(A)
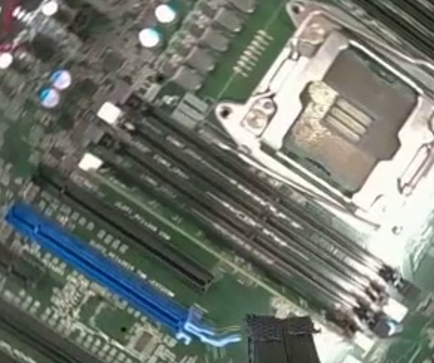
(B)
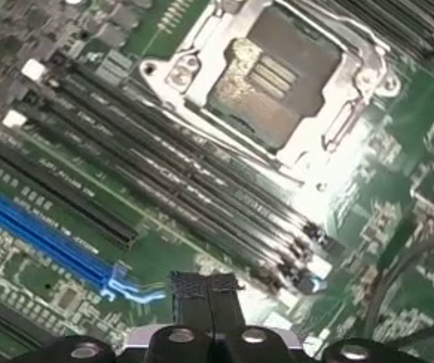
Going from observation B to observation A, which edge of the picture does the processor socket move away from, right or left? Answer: left
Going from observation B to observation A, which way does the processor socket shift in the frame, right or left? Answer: right
